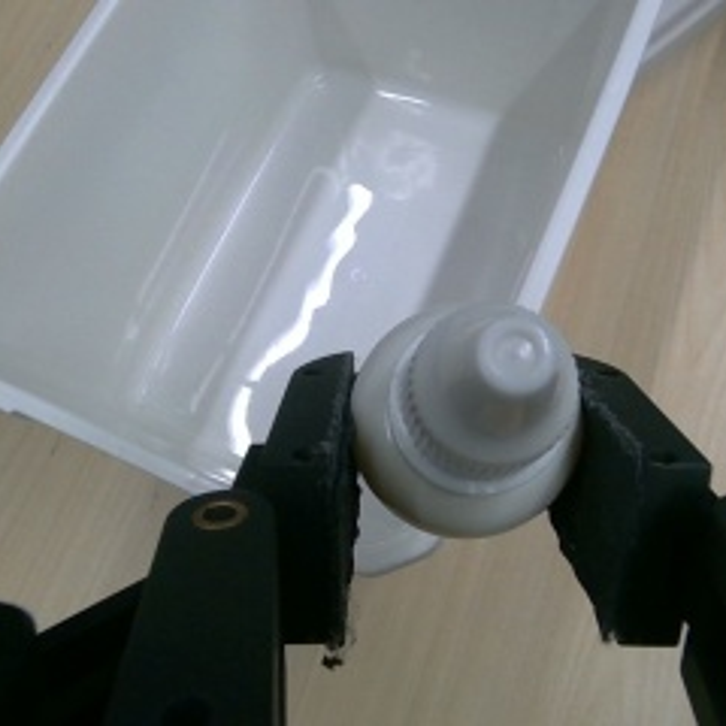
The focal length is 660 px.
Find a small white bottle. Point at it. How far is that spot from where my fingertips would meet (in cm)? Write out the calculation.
Where the fingertips would meet: pixel (452, 407), depth ≈ 11.4 cm
Small white bottle: pixel (470, 421), depth ≈ 7.9 cm
Ahead = object depth − fingertip depth = 7.9 − 11.4 = -3.5 cm
Right of the fingertips ≈ -0.1 cm
Down from the fingertips ≈ 0.0 cm
Straight-line distance = √(ahead² + right² + down²) = √((-3.5)² + (-0.1)² + 0.0²) = 3.5 cm
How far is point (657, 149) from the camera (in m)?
0.336
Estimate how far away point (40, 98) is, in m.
0.221
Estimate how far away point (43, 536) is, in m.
0.305
